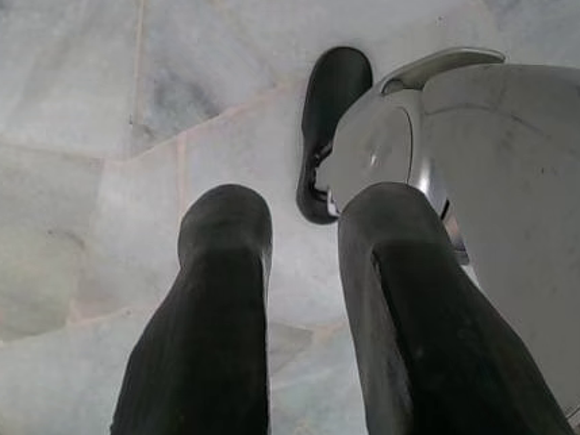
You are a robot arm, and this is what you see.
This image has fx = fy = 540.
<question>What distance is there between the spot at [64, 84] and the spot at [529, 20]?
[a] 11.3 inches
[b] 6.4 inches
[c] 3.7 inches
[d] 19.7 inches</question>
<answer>d</answer>
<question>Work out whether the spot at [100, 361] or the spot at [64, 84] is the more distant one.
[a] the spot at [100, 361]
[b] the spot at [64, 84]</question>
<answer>a</answer>
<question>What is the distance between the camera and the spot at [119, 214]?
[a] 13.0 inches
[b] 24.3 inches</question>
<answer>b</answer>
